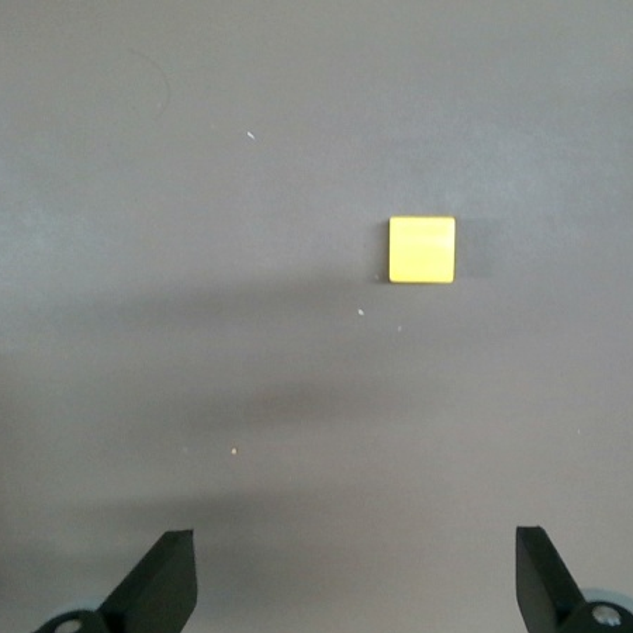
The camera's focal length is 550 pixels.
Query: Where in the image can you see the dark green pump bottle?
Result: No dark green pump bottle in view, so I can't say.
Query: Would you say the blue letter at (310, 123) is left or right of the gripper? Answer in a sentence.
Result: I can't spot any blue letter.
